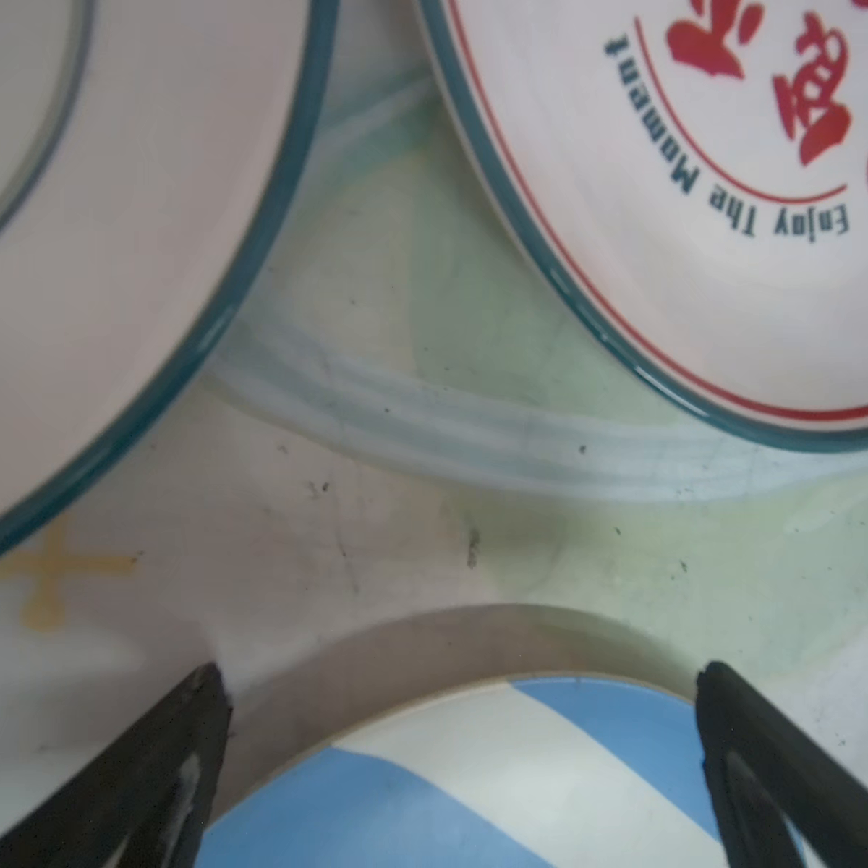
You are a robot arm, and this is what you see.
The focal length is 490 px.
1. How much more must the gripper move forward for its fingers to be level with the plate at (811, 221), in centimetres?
~6.9cm
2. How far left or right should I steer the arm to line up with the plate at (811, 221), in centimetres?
8.8cm right
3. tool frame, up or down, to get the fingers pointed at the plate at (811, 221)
up
